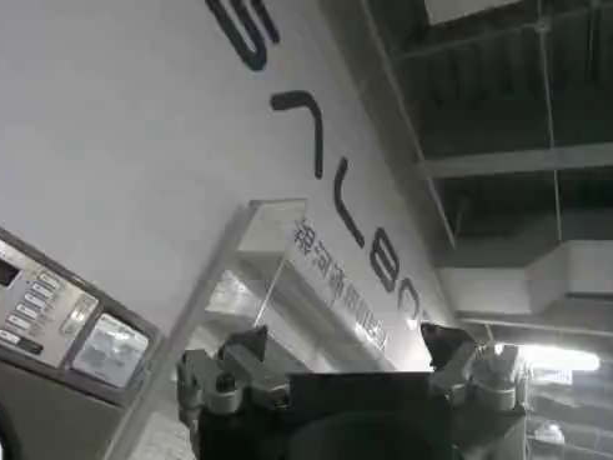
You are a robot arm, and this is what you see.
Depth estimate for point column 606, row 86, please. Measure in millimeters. 3492 mm
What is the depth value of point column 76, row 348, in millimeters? 600 mm
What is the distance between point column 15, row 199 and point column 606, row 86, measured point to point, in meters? 4.317 m
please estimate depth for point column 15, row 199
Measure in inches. 53.8 in
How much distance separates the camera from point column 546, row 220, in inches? 187.4 in
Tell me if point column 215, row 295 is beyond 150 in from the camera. no
